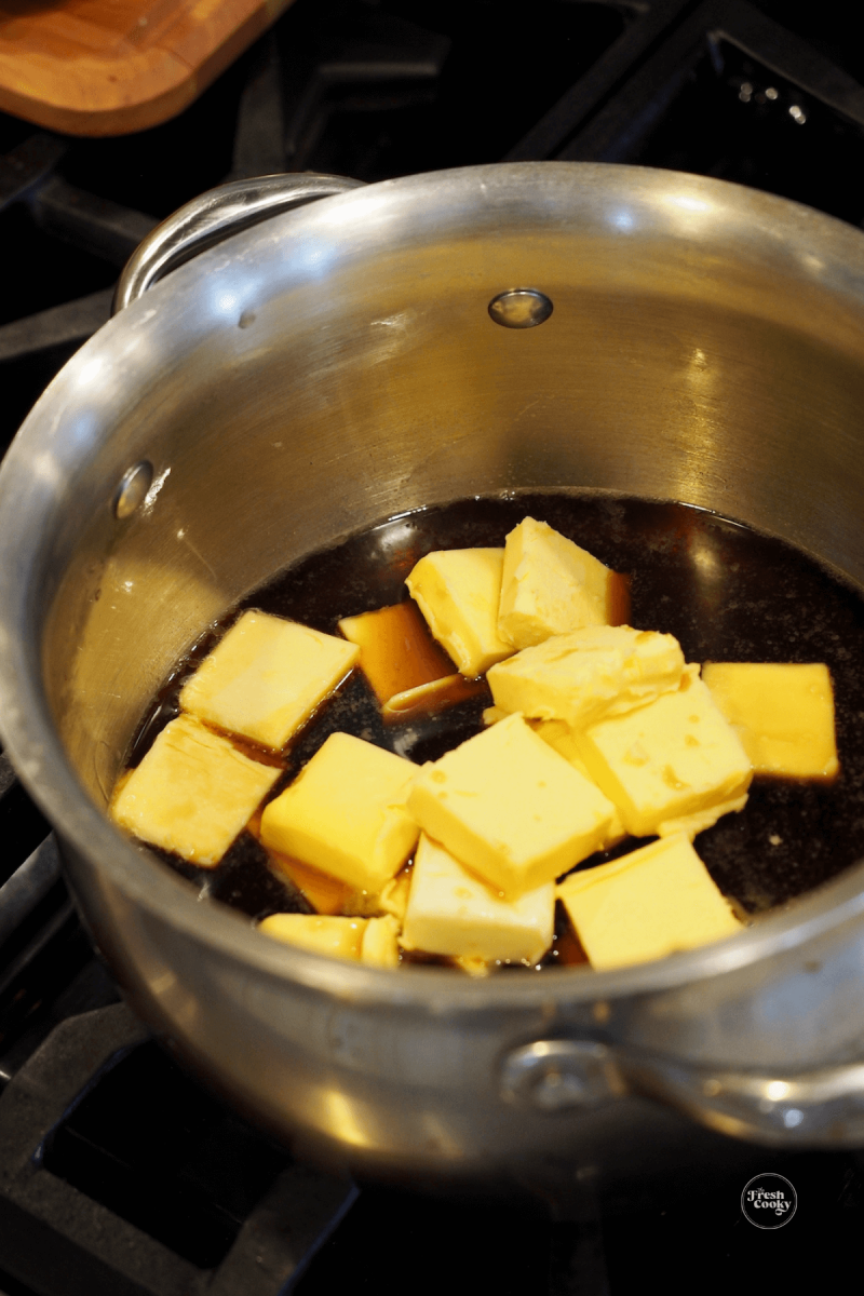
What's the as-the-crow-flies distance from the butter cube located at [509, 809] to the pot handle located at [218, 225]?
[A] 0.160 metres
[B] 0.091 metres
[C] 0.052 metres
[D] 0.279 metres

[A] 0.160 metres

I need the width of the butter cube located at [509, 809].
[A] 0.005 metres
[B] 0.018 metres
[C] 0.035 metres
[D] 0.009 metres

[C] 0.035 metres

